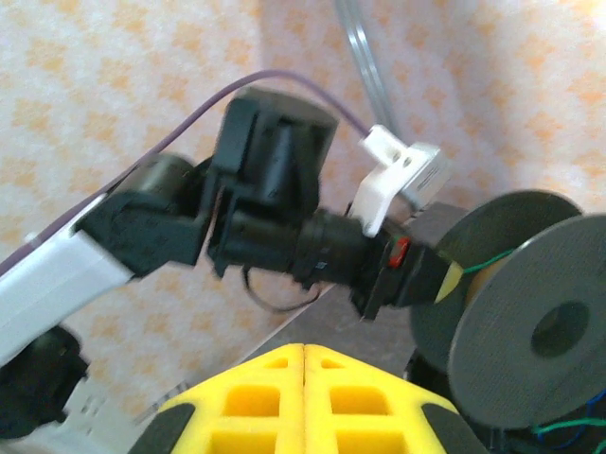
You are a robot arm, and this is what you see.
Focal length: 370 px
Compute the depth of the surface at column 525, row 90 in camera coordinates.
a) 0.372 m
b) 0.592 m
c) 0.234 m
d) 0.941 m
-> b
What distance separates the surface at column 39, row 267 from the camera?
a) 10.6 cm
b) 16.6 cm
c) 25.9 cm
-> c
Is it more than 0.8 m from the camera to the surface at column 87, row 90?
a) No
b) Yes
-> a
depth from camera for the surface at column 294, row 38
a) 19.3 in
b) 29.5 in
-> b
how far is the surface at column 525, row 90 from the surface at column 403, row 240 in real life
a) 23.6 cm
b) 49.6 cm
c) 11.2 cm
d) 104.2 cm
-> b
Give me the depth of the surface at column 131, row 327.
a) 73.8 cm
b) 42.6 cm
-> a
